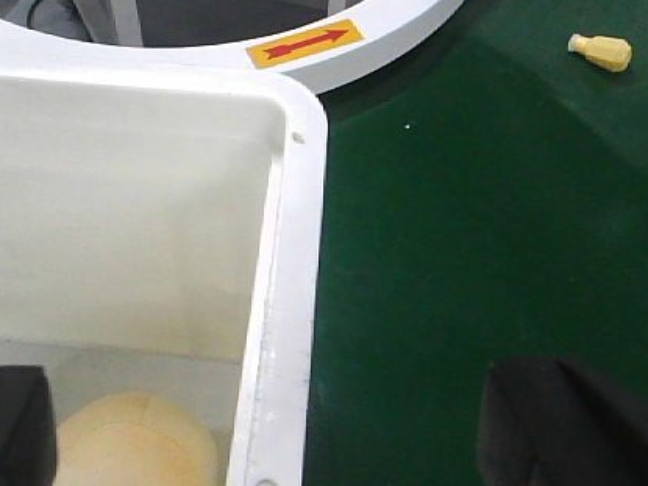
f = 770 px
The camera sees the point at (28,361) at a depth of 43.1 centimeters.
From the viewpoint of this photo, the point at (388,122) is 56.4 centimeters away.
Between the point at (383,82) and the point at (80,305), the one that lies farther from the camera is the point at (383,82).
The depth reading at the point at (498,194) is 53.4 centimeters.
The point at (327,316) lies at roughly 47.4 centimeters from the camera.
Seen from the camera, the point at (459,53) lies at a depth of 60.7 centimeters.
